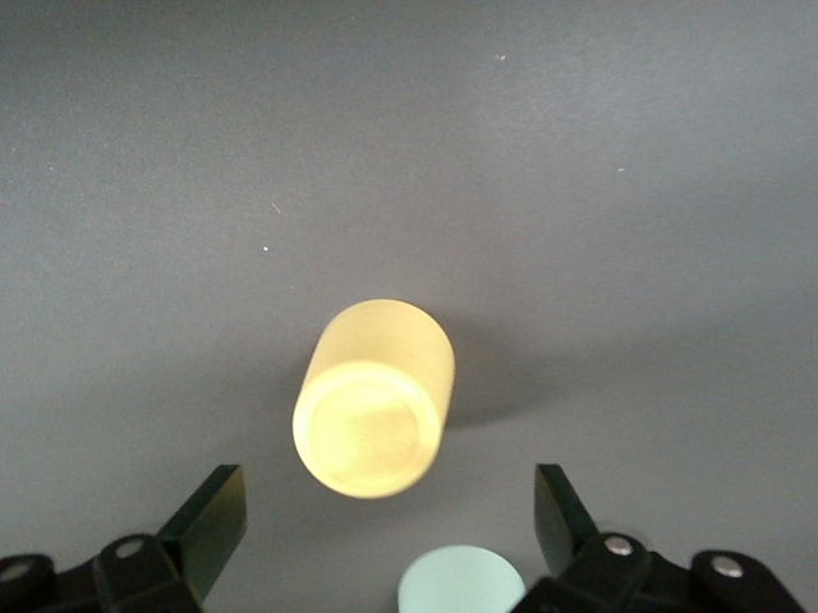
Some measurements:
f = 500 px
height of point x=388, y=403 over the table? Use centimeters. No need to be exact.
8 centimeters

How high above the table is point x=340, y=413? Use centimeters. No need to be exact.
8 centimeters

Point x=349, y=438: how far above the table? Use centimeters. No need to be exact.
8 centimeters

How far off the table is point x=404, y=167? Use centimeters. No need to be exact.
0 centimeters

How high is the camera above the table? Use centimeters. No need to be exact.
26 centimeters

